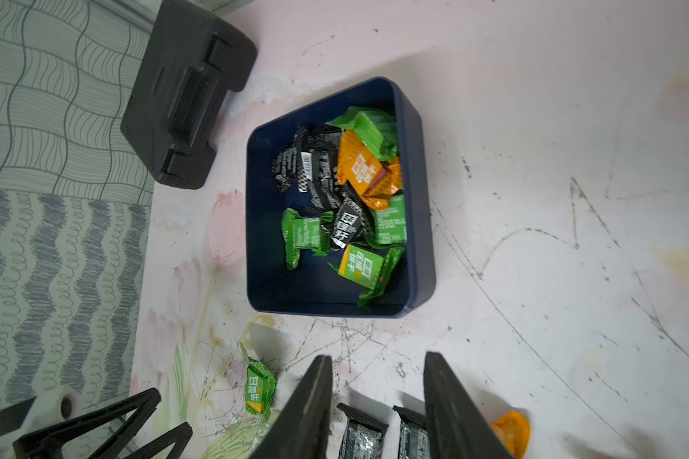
| TCP vertical move in camera frame for the green packet at <371, 123> | Up |
| the navy storage box at <311, 290> sideways distance from gripper | Left: 74mm |
| remaining TCP advance to the navy storage box at <311, 290> | 176mm |
| side offset from the gripper to the green packet at <371, 123> | Left: 4mm |
